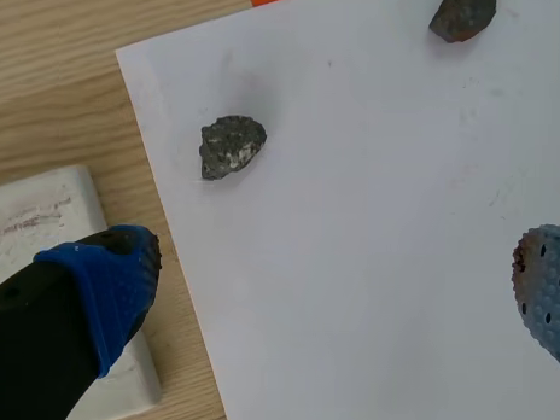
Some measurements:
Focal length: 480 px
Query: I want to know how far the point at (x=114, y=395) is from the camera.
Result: approximately 18.3 centimetres
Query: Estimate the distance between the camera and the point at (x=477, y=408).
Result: approximately 19.3 centimetres
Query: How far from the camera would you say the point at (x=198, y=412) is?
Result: approximately 19.5 centimetres
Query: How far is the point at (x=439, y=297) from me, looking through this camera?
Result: approximately 19.4 centimetres
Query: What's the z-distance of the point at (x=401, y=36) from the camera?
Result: approximately 19.5 centimetres
